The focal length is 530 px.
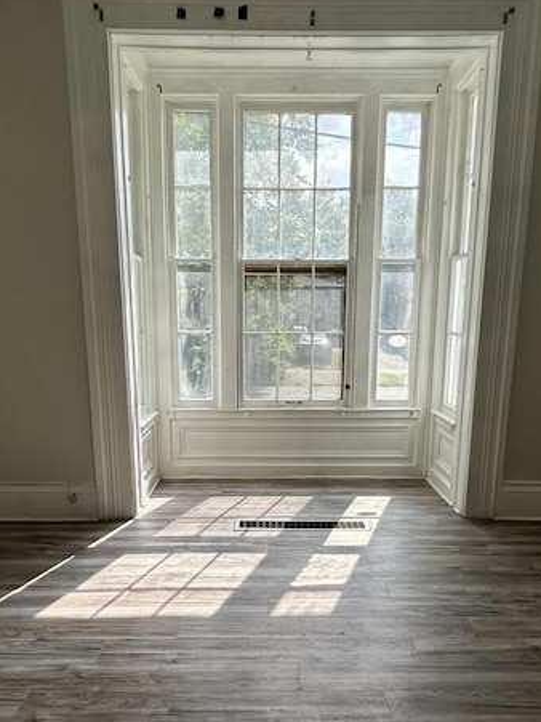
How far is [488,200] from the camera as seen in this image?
323 cm

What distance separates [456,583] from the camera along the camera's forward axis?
249 centimetres

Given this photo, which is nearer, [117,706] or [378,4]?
[117,706]

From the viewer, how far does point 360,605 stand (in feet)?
7.49

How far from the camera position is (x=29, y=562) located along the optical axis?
2.73 metres

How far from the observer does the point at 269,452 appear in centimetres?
414

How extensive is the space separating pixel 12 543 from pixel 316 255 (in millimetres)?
2816

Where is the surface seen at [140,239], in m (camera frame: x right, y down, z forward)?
(-0.89, -0.78, 3.81)

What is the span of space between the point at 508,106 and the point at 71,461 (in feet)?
10.8

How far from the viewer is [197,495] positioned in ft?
12.2

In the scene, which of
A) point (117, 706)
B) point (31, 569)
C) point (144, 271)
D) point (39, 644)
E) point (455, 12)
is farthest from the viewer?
point (144, 271)

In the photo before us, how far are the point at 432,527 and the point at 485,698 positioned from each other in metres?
1.51

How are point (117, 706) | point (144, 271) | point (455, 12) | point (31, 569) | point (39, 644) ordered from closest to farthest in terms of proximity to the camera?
point (117, 706) < point (39, 644) < point (31, 569) < point (455, 12) < point (144, 271)

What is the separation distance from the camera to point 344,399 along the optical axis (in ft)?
13.5

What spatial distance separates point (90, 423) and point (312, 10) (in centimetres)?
265

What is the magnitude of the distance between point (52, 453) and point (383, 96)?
10.9ft

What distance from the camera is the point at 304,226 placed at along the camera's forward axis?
4096 millimetres

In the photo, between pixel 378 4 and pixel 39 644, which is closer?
pixel 39 644

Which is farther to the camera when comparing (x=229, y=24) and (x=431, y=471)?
(x=431, y=471)

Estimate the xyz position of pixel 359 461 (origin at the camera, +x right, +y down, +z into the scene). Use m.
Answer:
(0.71, 0.84, 4.12)

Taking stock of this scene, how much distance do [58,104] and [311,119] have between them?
1729mm

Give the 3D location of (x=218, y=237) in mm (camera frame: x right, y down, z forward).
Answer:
(-378, -848, 4083)

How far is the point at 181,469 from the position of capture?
4122 millimetres
